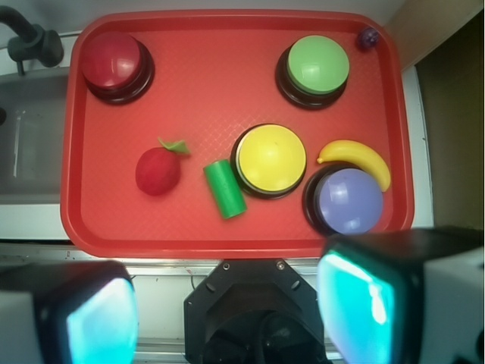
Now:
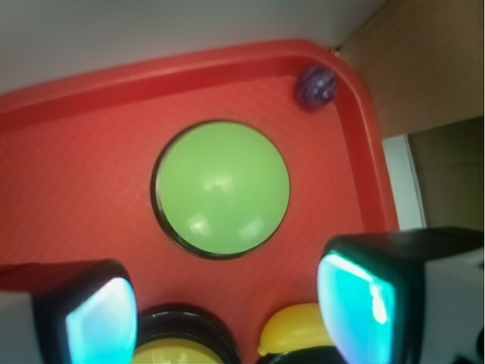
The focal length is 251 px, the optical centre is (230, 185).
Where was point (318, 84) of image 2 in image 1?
[369, 34]
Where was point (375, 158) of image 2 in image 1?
[395, 77]
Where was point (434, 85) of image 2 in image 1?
[423, 34]
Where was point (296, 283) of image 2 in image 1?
[342, 137]
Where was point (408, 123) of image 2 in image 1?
[413, 57]
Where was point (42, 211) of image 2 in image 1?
[222, 67]
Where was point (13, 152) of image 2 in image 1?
[214, 38]
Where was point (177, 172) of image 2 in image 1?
[298, 51]
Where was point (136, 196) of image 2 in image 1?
[268, 70]
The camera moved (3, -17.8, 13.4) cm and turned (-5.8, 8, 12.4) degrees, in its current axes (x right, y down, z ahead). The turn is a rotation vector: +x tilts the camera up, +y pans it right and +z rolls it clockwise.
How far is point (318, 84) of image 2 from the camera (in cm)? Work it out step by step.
Match in image 1: (369, 34)
Lens distortion: too large to triangulate
Depth ≈ 14.7 cm
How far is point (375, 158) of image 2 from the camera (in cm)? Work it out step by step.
Match in image 1: (395, 77)
Lens distortion: too large to triangulate
Depth ≈ 16.0 cm
